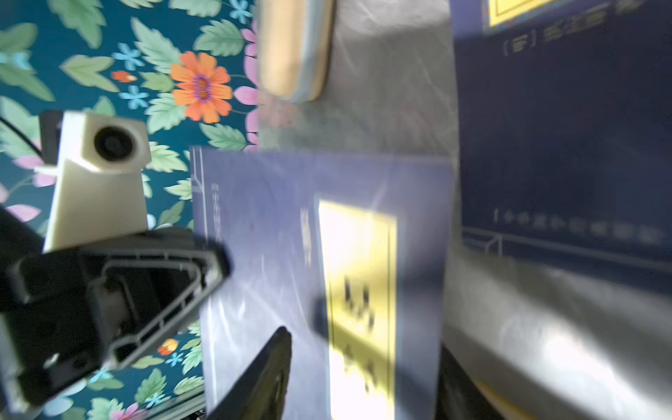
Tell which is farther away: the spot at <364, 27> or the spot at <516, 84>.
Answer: That's the spot at <364, 27>.
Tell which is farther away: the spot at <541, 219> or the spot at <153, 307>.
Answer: That's the spot at <153, 307>.
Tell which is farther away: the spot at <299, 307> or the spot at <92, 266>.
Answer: That's the spot at <92, 266>.
